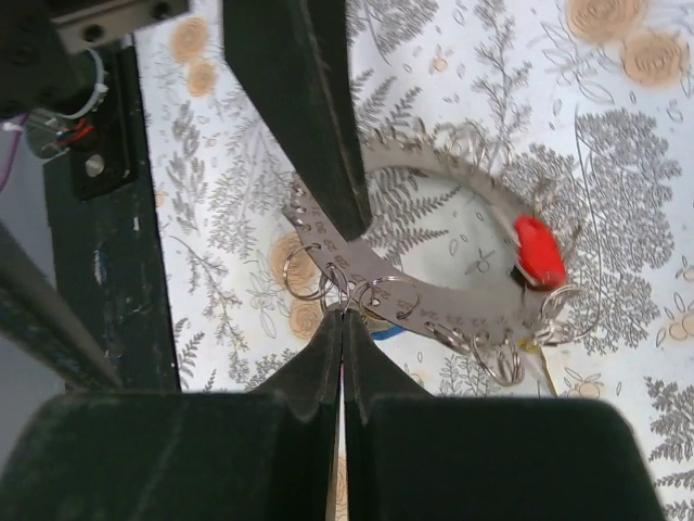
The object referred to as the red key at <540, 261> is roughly 4.2 centimetres long.
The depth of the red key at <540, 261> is 22.0 centimetres.
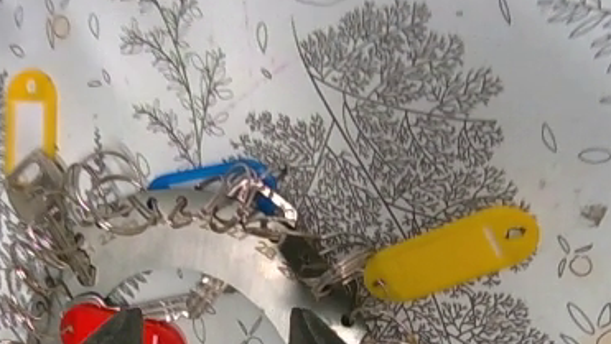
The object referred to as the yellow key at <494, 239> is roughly 4.9 centimetres long.
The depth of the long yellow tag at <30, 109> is 24.0 centimetres.
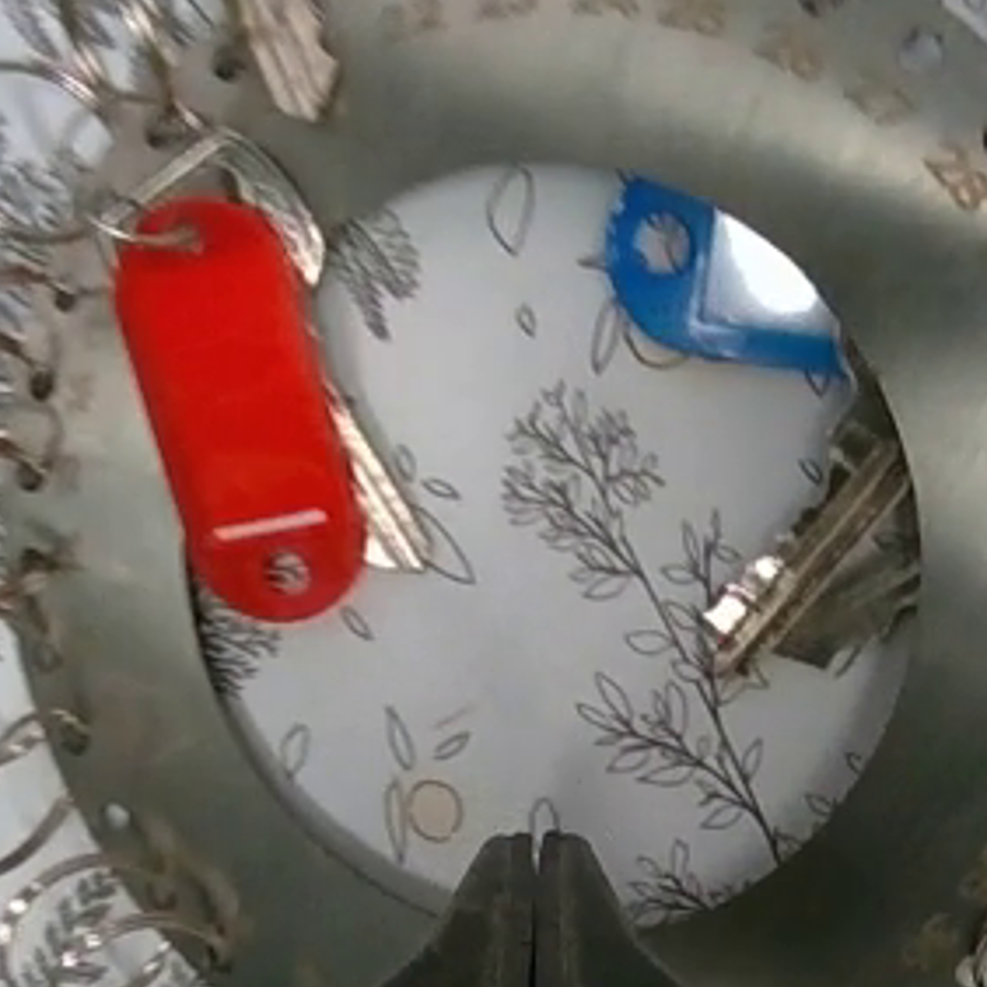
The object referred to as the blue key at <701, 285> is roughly 2.7 centimetres long.
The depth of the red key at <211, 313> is 15.3 centimetres.
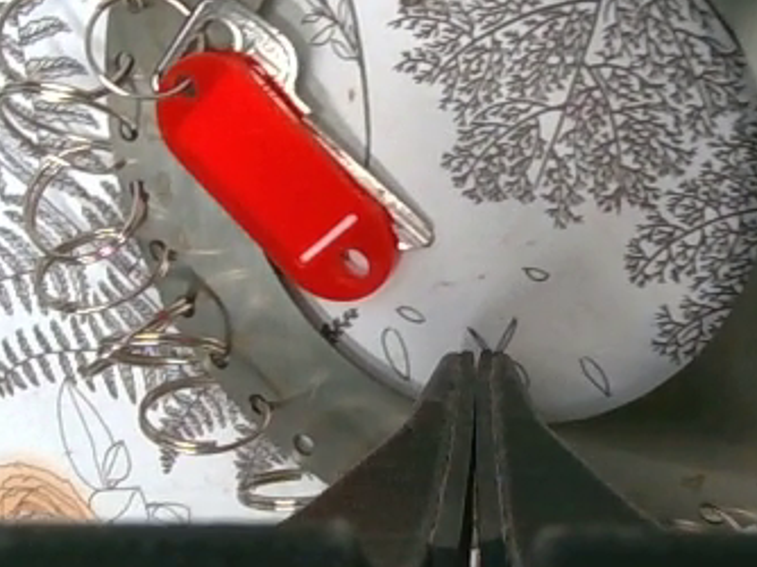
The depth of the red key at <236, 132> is 14.5 centimetres.
